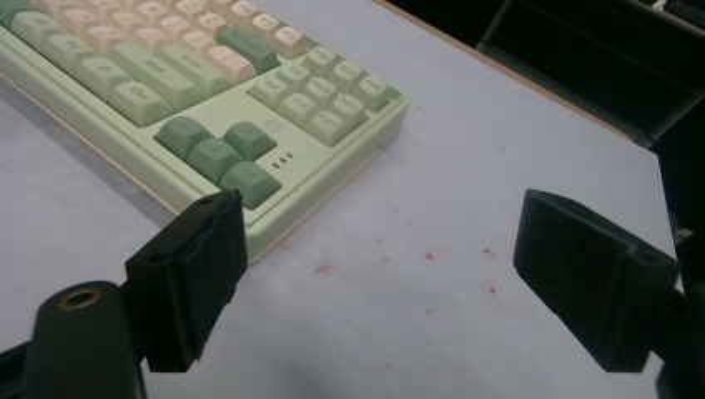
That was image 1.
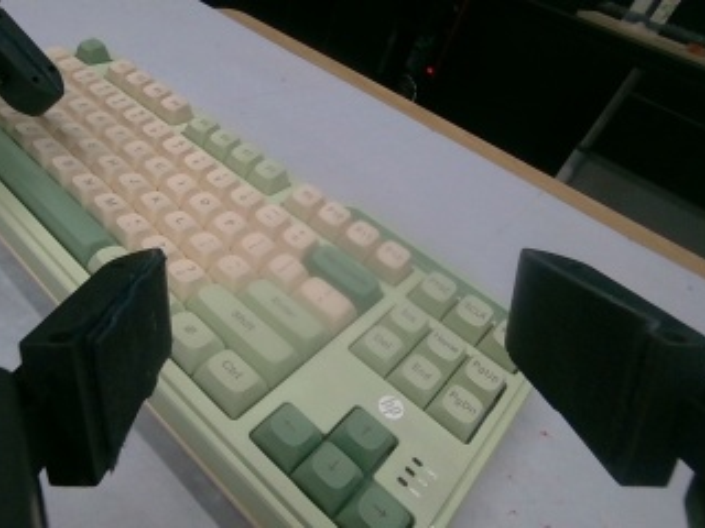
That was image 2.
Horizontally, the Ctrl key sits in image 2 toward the left.
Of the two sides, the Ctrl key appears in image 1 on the left.
